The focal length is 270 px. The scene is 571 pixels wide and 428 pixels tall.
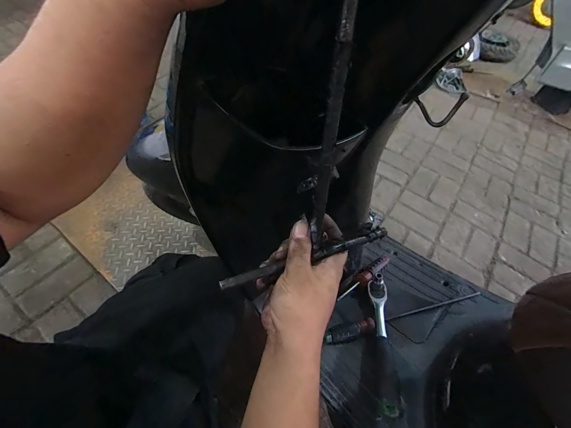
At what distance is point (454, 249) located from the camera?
1038mm

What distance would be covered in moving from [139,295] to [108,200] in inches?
28.67

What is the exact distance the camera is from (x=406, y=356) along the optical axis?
51.5 cm

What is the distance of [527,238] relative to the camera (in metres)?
1.116

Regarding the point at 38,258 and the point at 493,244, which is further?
the point at 493,244

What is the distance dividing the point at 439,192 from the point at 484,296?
768mm

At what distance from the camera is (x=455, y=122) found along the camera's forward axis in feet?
5.188

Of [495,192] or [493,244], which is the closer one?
[493,244]

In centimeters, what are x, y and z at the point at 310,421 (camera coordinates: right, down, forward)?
(2.3, 18.6, 24.0)

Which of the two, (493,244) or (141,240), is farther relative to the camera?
(493,244)

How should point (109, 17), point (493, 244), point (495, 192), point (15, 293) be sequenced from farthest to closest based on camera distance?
point (495, 192)
point (493, 244)
point (15, 293)
point (109, 17)

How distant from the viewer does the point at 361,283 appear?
60.1cm

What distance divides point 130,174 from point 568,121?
251.4 centimetres

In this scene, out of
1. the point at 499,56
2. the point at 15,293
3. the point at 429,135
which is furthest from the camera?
the point at 499,56

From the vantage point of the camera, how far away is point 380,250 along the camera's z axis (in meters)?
0.685

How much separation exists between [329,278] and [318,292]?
0.019 metres

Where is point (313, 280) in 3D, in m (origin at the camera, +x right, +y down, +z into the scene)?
(0.026, 0.063, 0.254)

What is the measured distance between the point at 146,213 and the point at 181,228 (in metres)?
0.158

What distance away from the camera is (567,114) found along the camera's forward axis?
65.81 inches

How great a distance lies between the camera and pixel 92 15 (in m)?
0.142

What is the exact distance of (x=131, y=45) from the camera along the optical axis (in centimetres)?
15.7

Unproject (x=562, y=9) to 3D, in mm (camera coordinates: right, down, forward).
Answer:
(1356, -1000, 1315)

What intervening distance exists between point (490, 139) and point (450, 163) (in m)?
0.375
